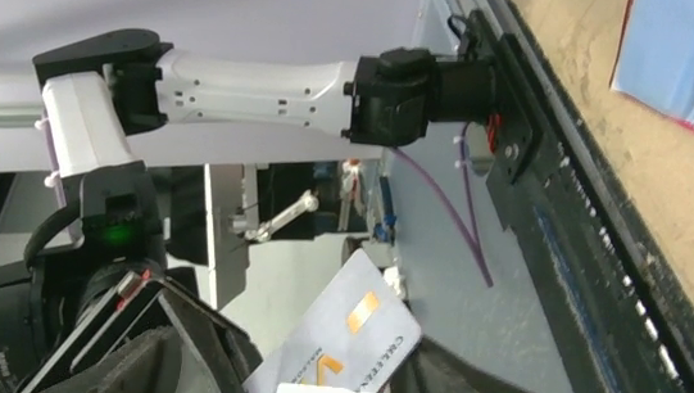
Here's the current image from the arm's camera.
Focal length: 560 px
Query: Where along the depth axis is the surface at (406,68), counting from the camera?
Result: Estimated at 51.9 cm.
Query: So how far away from us is the surface at (198,21) in this picture?
Result: The camera is 82.1 cm from the surface at (198,21).
Query: The surface at (566,267) vs the surface at (613,3): is the first one farther from the camera? Write 1 for yes and 0 for no.
Result: 1
Query: How far is the surface at (217,299) from where the picture was taken?
Result: Estimated at 142.0 cm.
Query: Which is further off, the surface at (676,132) or the surface at (277,319)?
Result: Probably the surface at (277,319).
Query: How far is the surface at (217,299) located from the surface at (676,132)?
Result: About 123.8 cm apart.
